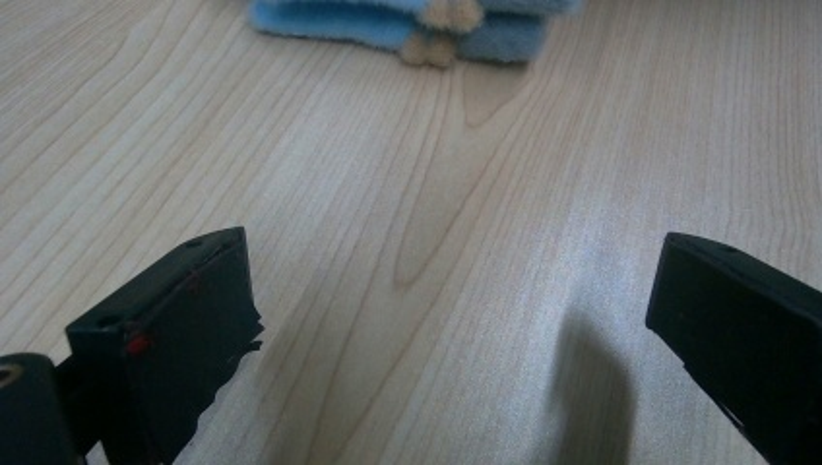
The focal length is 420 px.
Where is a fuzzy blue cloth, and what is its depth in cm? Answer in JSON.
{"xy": [506, 39], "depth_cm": 13.7}
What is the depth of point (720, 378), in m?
0.074
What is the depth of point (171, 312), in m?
0.061
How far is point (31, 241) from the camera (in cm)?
11.5
